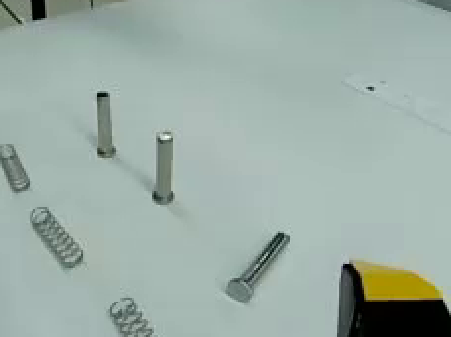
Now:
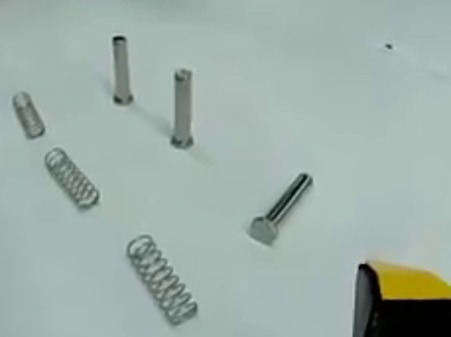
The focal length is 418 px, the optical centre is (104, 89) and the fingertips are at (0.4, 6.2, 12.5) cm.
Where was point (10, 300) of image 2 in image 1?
out of view
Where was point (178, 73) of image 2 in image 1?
[160, 136]
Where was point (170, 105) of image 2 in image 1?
[152, 163]
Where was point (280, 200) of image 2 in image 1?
[257, 260]
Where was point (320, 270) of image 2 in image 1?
[294, 326]
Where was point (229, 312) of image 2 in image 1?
out of view
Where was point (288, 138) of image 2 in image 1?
[267, 191]
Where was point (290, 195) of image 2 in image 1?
[267, 255]
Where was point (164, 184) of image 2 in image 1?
[146, 241]
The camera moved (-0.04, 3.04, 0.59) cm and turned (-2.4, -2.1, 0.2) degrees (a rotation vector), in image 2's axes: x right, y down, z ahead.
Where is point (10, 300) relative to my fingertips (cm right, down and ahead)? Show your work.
Same point in image 1: out of view, so can't triangulate
Depth ≈ 19.3 cm
Right of the camera ≈ -4.8 cm
Down from the camera ≈ 10.9 cm
From the fingertips = (right, down, depth) - fingertips = (-4.8, 10.9, 19.3) - (0.4, 6.2, 12.5) = (-5.2, 4.7, 6.8) cm
Between the fingers? no
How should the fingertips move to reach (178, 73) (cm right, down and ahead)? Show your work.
Same point in image 1: (160, 136)
Lens distortion: small
Without the rotation = (160, 136) rotated by (2.4, 2.1, -0.2) degrees = (176, 118)
Shift in y = 118 - 73 = 45 px
Pixels from centre = 118 - 89 = 29 px
Depth = (focal length · move down - pixels from centre · move ahead) / shift = (418 · 3.04 - 29 · 0.59) / 45 = (1270.72 - 17.11) / 45 = 1253.61 / 45 = 27.9 cm
Right of the camera = (x - centre x) · depth / focal length = (178 - 104) · 27.9 / 418 = 4.9 cm
Down from the camera = (y - centre y) · depth / focal length = (73 - 89) · 27.9 / 418 = -1.1 cm
From the fingertips = (right, down, depth) - fingertips = (4.9, -1.1, 27.9) - (0.4, 6.2, 12.5) = (4.5, -7.3, 15.4) cm
Between the fingers? no
